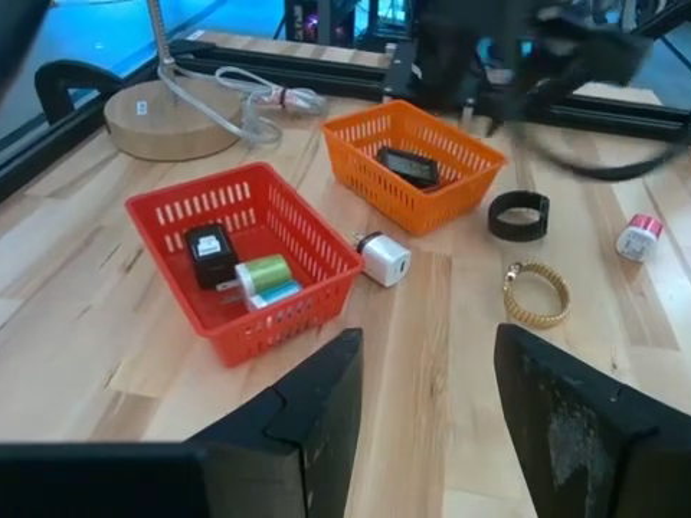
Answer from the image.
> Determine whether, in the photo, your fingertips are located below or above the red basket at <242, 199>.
below
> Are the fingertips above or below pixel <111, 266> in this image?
below
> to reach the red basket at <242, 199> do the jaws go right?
no
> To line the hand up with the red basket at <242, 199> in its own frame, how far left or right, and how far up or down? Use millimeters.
136 millimetres left, then 27 millimetres down
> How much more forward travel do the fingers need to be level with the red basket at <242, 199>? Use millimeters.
288 millimetres
